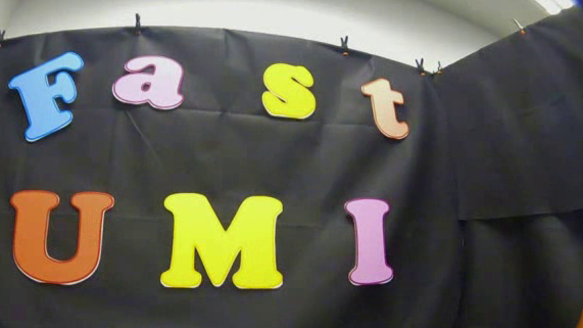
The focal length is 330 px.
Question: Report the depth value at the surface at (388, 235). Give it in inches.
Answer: 38.2

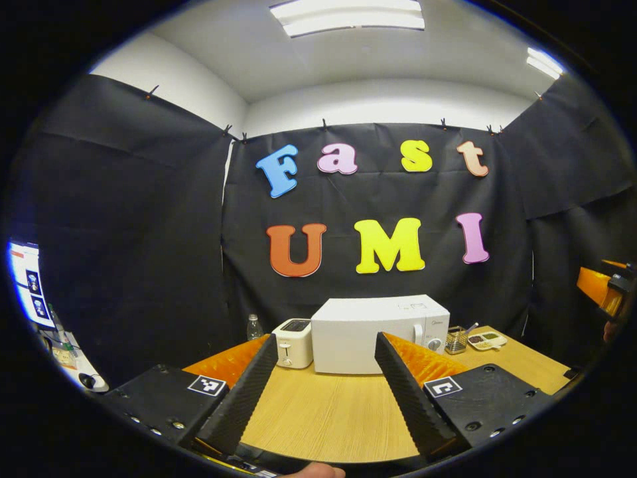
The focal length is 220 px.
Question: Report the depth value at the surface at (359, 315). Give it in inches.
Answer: 21.7

